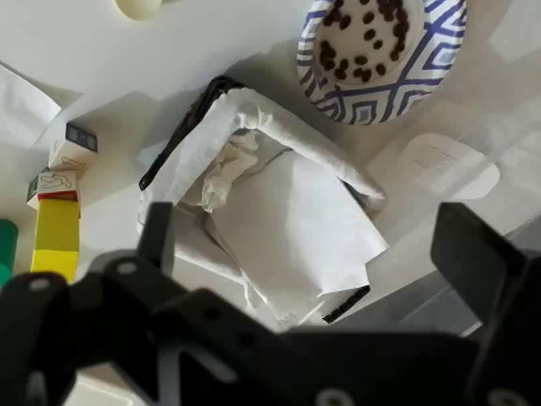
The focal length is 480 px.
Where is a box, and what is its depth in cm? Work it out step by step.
Pixel: (73, 150)
Endpoints: (53, 142), (93, 160)
Span in pixels = √((93 - 53)² + (160 - 142)²) = 44 px
Actual span ≈ 3.5 cm
Distance = focal length · actual span / span in pixels = 480 · 3.5 / 44 = 38.2 cm
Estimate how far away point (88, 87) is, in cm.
40.0
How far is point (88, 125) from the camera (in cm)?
41.8
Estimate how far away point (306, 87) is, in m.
0.42
